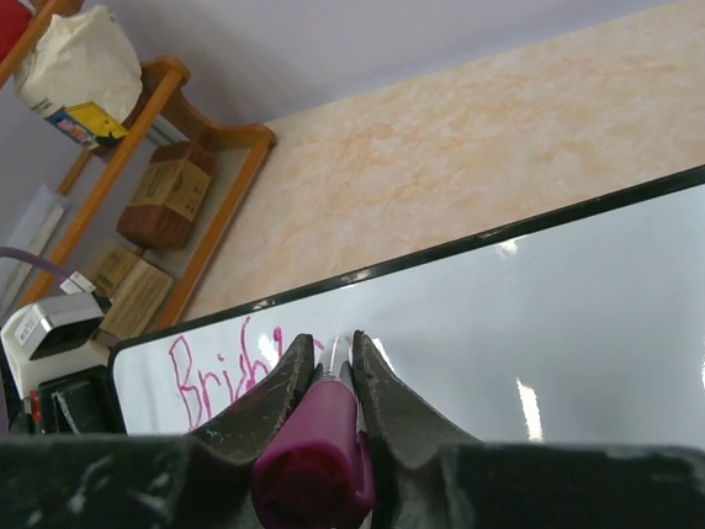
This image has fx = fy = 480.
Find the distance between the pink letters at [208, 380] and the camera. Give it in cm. 27.4 centimetres
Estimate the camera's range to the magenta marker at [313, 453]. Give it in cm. 6.3 centimetres
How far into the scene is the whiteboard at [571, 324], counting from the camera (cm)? 17.0 centimetres
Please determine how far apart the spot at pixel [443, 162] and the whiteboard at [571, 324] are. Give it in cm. 35.3 centimetres
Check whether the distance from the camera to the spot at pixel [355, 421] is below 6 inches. Yes
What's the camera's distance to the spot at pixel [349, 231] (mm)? 528 millimetres
